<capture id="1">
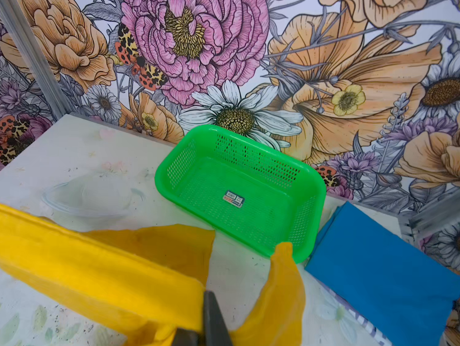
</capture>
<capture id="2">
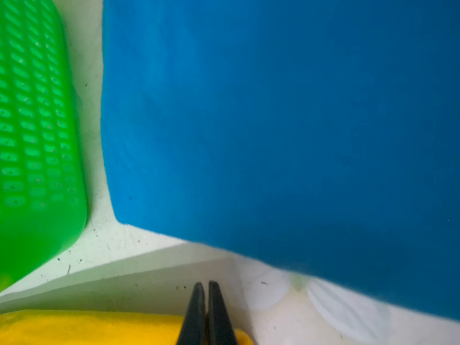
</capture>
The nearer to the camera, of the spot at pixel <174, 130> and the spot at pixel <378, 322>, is the spot at pixel <174, 130>.
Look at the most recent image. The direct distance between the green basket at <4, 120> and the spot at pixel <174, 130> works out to 9.5 centimetres.
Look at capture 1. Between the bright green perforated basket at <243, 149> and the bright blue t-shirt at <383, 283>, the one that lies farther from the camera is the bright green perforated basket.
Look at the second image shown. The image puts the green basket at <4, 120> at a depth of 8.8 centimetres.
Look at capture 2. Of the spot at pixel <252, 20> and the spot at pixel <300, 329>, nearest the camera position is the spot at pixel <252, 20>.
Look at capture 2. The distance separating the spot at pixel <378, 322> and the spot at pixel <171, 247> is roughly 12.0 centimetres.
